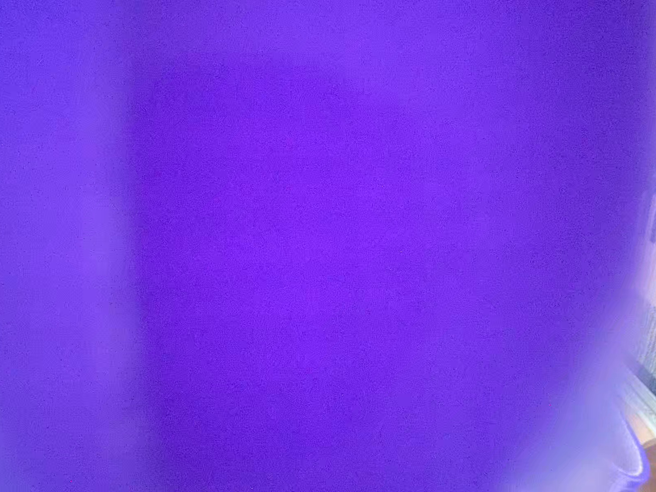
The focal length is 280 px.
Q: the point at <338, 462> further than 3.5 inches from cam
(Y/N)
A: N.
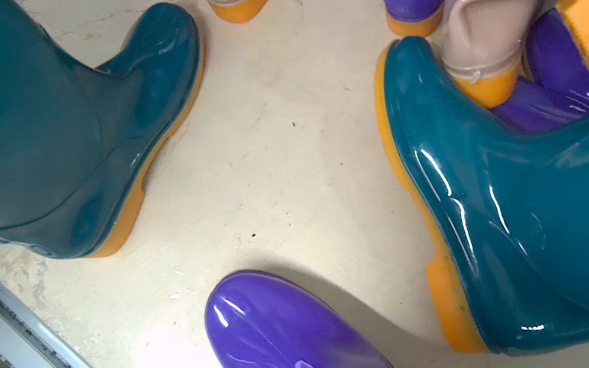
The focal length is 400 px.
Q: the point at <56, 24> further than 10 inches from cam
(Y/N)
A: Y.
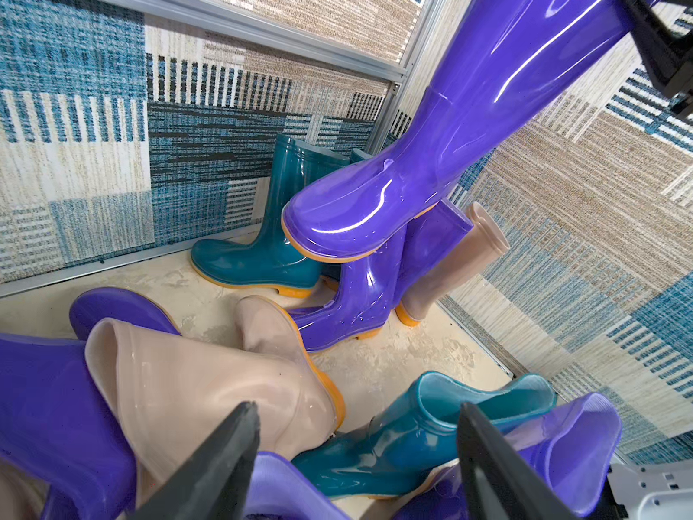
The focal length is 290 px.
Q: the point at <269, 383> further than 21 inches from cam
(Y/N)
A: N.
